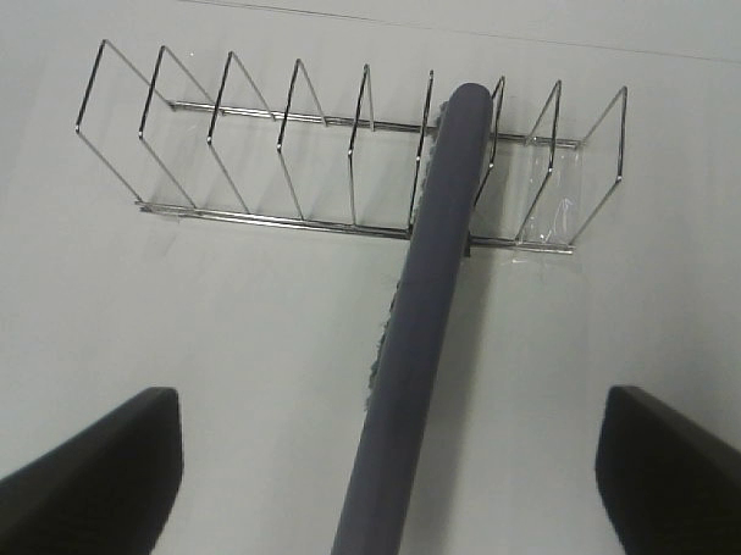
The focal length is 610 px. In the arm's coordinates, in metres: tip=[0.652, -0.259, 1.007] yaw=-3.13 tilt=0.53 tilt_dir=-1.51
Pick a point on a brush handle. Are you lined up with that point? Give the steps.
Brush handle: at (364, 551)
Spot straight below the gripper: (391, 398)
Gap right in the picture: about -0.012 m
Gap up in the picture: about -0.062 m
Picture right, in the arm's axes = (cos(yaw), sin(yaw)) = (cos(-3.13), sin(-3.13)) = (-1.000, -0.012)
Picture up, in the arm's axes = (-sin(yaw), cos(yaw)) = (0.012, -1.000)
Move = gap right * picture right + gap up * picture up = -0.012 * (-1.000, -0.012) + (-0.062) * (0.012, -1.000) = (0.011, 0.062) m
Goal = tip + move = (0.652, -0.259) + (0.011, 0.062) = (0.663, -0.197) m
Distance to move = sqrt(0.011^2 + 0.062^2) = 0.063 m
Lined up (within 0.02 m)? 0.063 >= 0.02, so no
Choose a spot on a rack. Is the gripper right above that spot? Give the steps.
Rack: at (554, 153)
Spot straight below the gripper: (391, 398)
Gap right in the picture: about 0.115 m
Gap up in the picture: about 0.167 m
Picture right, in the arm's axes = (cos(yaw), sin(yaw)) = (cos(-3.13), sin(-3.13)) = (-1.000, -0.012)
Picture up, in the arm's axes = (-sin(yaw), cos(yaw)) = (0.012, -1.000)
Move = gap right * picture right + gap up * picture up = 0.115 * (-1.000, -0.012) + 0.167 * (0.012, -1.000) = (-0.113, -0.168) m
Goal = tip + move = (0.652, -0.259) + (-0.113, -0.168) = (0.539, -0.427) m
Distance to move = sqrt((-0.113)^2 + (-0.168)^2) = 0.202 m
Lined up (within 0.02 m)? 0.202 >= 0.02, so no
